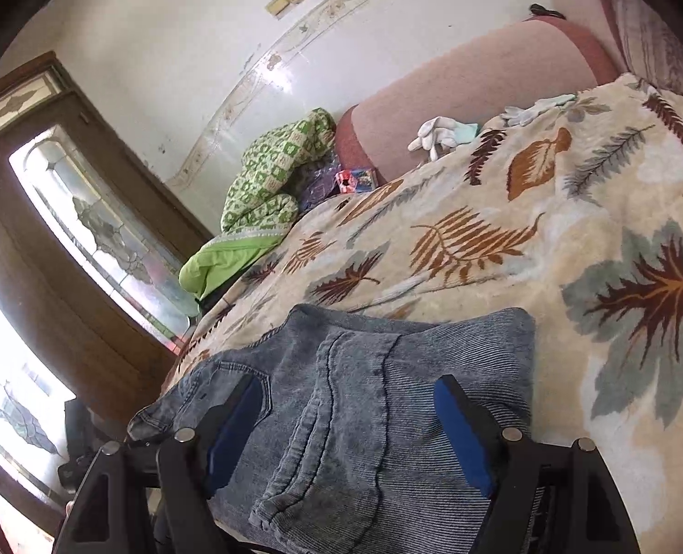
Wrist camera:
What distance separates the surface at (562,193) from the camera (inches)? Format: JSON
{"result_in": 7.3}
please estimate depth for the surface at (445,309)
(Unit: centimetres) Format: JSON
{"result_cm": 22.7}
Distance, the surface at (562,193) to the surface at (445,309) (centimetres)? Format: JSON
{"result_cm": 15.5}
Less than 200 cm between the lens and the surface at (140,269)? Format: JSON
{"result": true}
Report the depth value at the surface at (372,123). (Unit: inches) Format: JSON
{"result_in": 24.7}
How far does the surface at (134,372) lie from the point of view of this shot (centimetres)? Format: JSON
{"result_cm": 84.0}
